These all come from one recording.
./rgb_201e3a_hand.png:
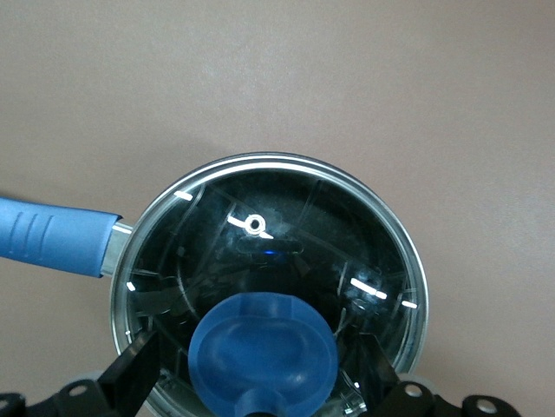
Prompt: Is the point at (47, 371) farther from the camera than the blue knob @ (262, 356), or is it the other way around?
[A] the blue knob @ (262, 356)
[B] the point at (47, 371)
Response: B

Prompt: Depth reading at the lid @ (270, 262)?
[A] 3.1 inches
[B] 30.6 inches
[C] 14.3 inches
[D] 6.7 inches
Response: D

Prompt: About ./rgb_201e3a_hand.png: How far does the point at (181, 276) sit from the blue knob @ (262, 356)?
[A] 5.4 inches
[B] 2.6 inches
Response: B

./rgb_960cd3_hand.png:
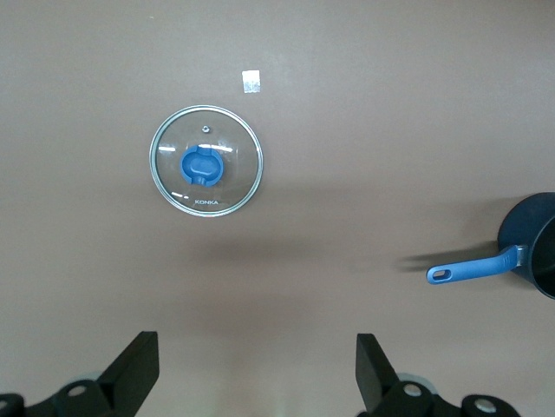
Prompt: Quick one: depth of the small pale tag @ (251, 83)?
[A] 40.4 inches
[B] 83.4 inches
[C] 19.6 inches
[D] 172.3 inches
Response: C

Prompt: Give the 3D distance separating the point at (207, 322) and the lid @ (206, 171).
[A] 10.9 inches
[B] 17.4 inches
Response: A

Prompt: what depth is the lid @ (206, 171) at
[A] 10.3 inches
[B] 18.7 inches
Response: B

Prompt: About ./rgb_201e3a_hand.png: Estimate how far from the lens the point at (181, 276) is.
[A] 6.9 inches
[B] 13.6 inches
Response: A

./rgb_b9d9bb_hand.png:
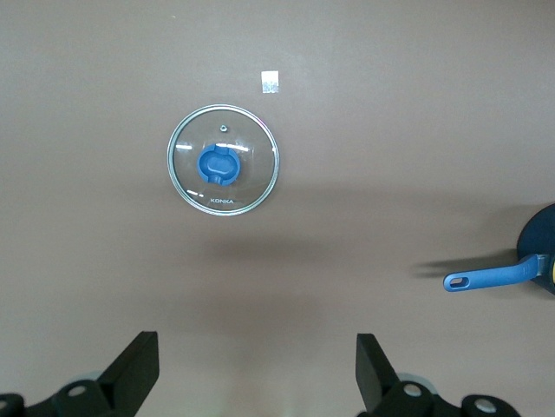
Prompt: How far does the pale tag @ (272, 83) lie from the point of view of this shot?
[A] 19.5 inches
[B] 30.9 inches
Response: A

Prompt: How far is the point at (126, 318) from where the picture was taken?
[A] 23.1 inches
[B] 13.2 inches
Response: A

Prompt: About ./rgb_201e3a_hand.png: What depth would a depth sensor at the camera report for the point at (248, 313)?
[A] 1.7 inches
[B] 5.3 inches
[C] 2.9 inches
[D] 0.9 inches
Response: B

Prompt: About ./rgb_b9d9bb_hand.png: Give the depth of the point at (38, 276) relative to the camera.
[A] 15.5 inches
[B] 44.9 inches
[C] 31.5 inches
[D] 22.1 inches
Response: D

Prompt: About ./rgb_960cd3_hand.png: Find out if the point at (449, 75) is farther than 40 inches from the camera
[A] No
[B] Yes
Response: A

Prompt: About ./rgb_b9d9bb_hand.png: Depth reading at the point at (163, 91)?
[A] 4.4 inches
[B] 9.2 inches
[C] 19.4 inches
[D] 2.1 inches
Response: C

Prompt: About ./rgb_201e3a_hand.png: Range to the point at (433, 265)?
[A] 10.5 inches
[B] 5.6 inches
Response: A

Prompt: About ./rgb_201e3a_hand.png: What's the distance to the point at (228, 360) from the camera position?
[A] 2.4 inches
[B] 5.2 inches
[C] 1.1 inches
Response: B

